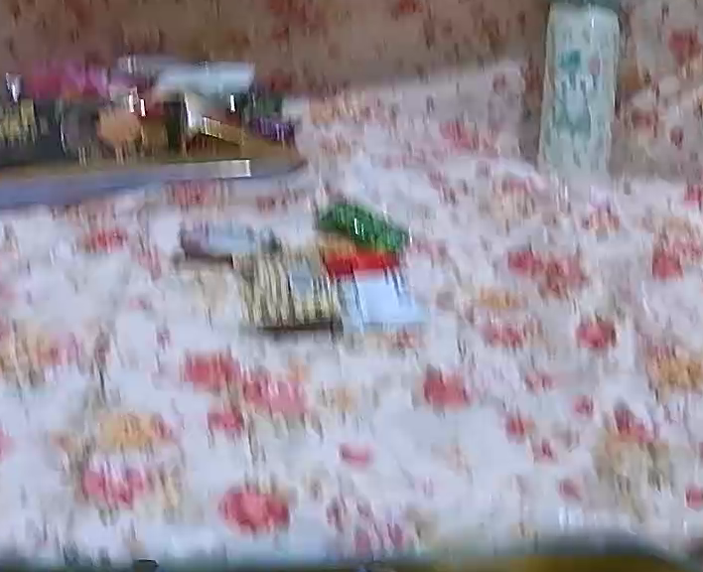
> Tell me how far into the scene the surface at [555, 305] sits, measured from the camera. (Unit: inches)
Close to 17.0 inches.
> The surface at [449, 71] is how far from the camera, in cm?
Around 68.4 centimeters.
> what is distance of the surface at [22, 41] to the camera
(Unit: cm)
Around 59.6 centimeters.
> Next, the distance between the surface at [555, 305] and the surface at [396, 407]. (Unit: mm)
They're about 145 millimeters apart.
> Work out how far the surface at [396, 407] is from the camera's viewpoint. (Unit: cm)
I'd say 33.7 centimeters.
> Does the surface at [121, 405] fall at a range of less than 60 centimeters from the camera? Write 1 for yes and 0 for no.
1
